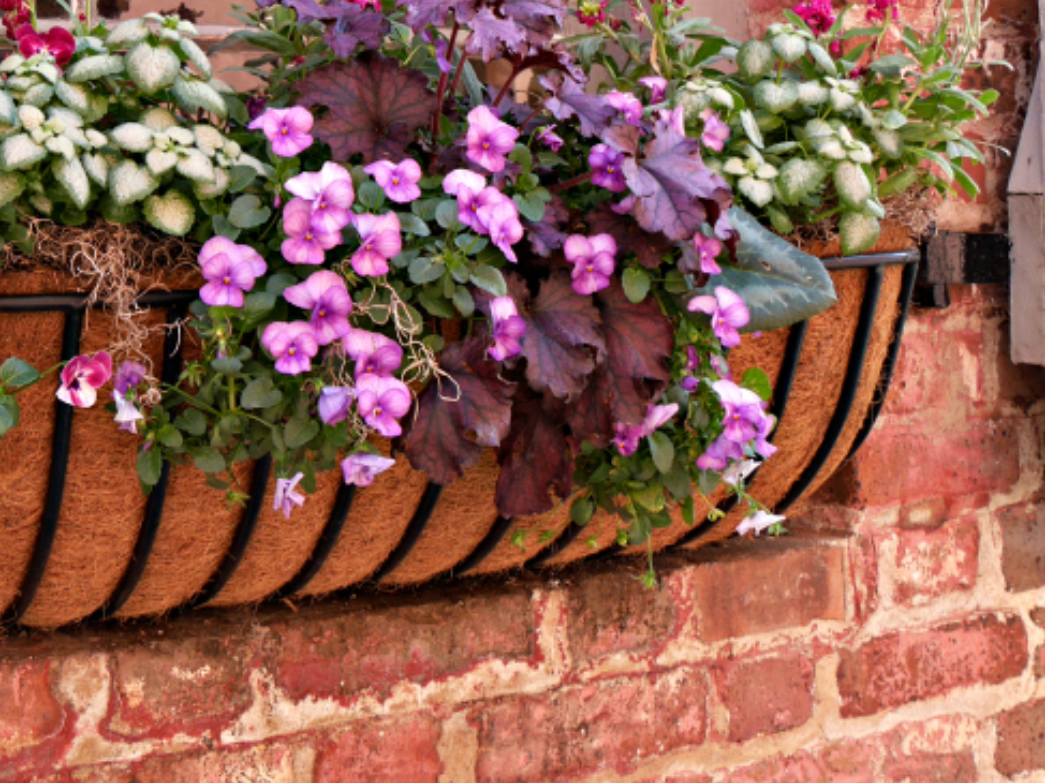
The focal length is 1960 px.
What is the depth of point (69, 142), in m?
1.074
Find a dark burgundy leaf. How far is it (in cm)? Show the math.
Pixel: (368, 108)
Opposite edges: (299, 104), (432, 114)
Apparent size = √((432 − 299)² + (114 − 104)²) = 133 px
Actual size ≈ 7.9 cm
Distance from the camera = focal length × actual size / apparent size = 1960 × 7.9 / 133 = 116.4 cm
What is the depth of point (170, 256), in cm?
113.2
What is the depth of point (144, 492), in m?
1.149
